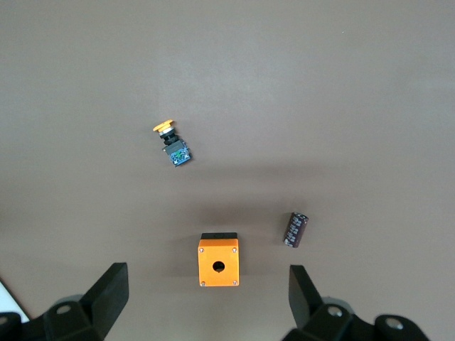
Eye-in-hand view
Prompt: Would you need to subtract from the black cylinder at x=296, y=229's x-coordinate to reach the centre's x?
Response: Yes

Prompt: The arm nudges the black cylinder at x=296, y=229 directly toward the orange-capped button at x=173, y=146. In which image direction does the black cylinder at x=296, y=229 move, right or left?
Response: Left

Prompt: If pixels are streamed from the bottom row upward, does the orange-capped button at x=173, y=146 arrive before the black cylinder at x=296, y=229?
Response: No

